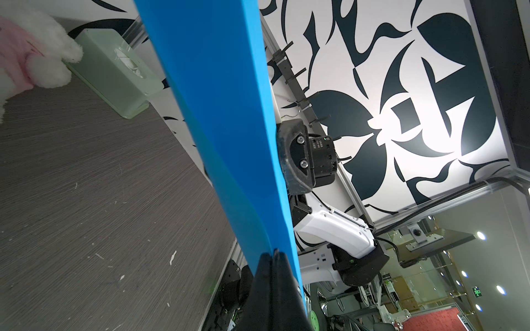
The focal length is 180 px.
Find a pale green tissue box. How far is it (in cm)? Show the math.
Location: (111, 69)
Edges: (94, 91), (132, 49)
Size in the image = √((132 - 94)² + (91 - 49)²) = 57 px
Real size ≈ 15.3 cm
Distance = focal length · real size / size in the image = 180 · 15.3 / 57 = 48.3 cm
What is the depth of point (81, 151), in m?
0.401
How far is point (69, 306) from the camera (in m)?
0.292
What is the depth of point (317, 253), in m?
0.415
